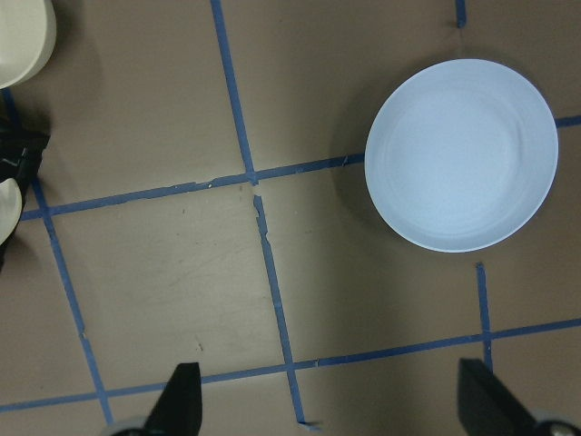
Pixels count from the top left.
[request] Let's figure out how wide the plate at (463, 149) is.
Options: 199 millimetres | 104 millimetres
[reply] 199 millimetres
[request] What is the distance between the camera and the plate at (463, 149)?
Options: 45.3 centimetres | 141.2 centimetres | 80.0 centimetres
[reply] 45.3 centimetres
